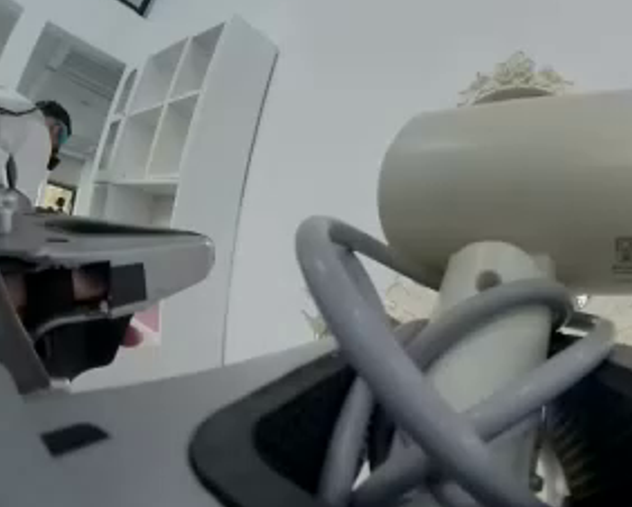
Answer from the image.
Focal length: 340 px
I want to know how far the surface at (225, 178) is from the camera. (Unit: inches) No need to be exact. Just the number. 50
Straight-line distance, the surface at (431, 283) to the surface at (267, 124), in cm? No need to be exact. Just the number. 128
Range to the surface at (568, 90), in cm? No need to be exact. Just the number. 53
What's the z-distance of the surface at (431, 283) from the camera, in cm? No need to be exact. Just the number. 11
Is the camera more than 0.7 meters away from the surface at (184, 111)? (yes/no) yes
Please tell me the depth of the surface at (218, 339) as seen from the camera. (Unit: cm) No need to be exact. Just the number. 129
